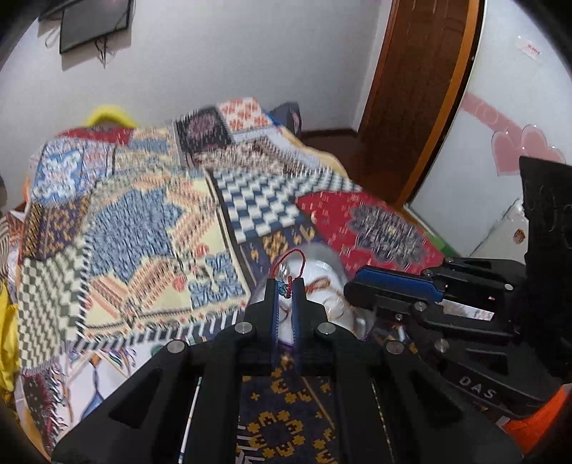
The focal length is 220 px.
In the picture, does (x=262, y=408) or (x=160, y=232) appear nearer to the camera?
(x=262, y=408)

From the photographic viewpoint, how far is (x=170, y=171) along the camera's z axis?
28.2 cm

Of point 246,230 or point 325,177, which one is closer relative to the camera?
point 246,230

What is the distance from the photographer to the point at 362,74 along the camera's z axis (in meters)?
1.525

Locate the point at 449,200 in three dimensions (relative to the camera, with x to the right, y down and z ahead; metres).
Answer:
(0.847, -0.154, 0.913)

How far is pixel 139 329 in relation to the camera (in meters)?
0.137

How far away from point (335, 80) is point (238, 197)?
1743 millimetres

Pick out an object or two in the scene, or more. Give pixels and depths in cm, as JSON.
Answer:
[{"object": "blurred tin", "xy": [321, 273], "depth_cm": 19.1}, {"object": "wooden door", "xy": [418, 89], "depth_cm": 122.0}]

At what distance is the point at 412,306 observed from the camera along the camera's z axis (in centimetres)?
9.1

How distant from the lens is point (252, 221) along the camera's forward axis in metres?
0.252

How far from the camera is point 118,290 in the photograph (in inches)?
6.13

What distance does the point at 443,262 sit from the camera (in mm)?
130

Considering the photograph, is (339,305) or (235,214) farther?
(235,214)

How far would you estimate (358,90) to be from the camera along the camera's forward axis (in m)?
1.653

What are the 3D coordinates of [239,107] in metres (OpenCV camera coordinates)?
(-0.144, -0.374, 0.584)

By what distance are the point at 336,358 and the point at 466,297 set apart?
0.353ft

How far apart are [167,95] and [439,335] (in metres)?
1.381

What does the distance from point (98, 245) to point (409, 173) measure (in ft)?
6.433
